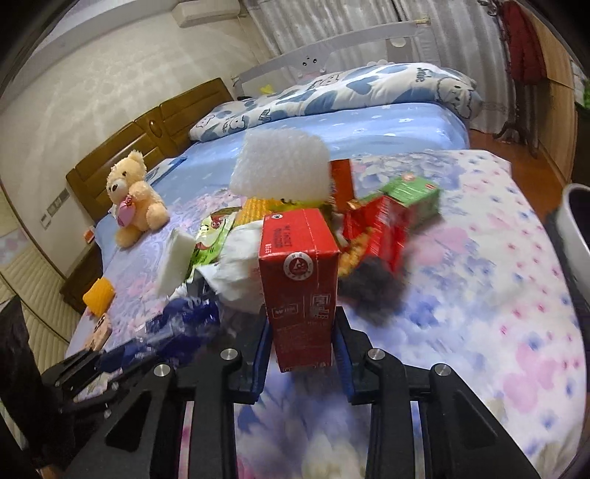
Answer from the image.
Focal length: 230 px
sensor-to-spot at <412, 158> distance: 283mm.
camera-to-spot at <327, 415> distance: 119mm.
the spot at <303, 175> distance to camera: 171mm.
the spot at <356, 109> camera depth: 786mm.
nearer item, the spot at <446, 193> vs the spot at <469, 245>: The spot at <469, 245>.
camera-to-spot at <153, 369> distance: 65mm.
true distance the spot at <303, 175> to the spot at <412, 158>: 213mm.
